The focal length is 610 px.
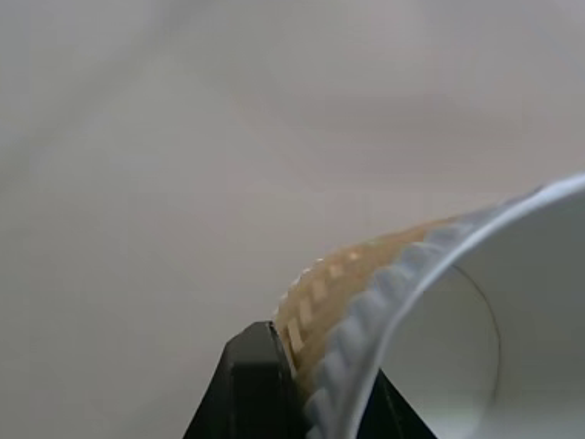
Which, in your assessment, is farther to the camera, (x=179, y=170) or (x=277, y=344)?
(x=179, y=170)

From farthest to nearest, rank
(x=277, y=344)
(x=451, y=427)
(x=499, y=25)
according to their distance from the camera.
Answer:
1. (x=499, y=25)
2. (x=451, y=427)
3. (x=277, y=344)

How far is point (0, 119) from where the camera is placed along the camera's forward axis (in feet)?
0.48

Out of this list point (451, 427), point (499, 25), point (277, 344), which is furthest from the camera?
point (499, 25)

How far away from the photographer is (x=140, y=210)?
0.15m

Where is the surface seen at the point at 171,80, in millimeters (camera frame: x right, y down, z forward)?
(-31, -35, 156)

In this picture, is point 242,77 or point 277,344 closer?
point 277,344

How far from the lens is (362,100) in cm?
16.7

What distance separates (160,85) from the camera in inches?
6.10

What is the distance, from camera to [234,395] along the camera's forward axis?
0.07 metres

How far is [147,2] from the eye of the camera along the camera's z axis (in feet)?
0.50

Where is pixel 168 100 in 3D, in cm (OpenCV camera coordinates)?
(-3.2, -3.0, 15.5)

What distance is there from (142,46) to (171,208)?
41 millimetres

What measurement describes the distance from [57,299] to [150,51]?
6.7 cm

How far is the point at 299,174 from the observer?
0.16 meters

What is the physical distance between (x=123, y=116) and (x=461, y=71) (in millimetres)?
90

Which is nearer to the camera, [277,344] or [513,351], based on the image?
[277,344]

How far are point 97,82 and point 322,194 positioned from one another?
0.06 metres

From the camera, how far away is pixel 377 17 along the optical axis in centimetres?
16.7

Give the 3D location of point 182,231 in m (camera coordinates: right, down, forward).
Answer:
(-0.028, 0.003, 0.156)

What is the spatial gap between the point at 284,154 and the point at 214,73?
27mm

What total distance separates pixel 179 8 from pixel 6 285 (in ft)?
0.27

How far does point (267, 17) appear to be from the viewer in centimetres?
16.1
